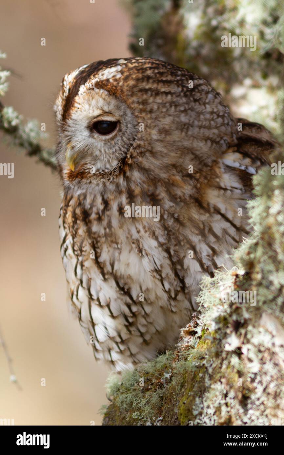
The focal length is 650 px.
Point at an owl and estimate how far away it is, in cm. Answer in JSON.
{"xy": [148, 199], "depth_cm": 46.3}
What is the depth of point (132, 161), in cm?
46.3
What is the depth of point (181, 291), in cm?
45.5
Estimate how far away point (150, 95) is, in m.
0.452
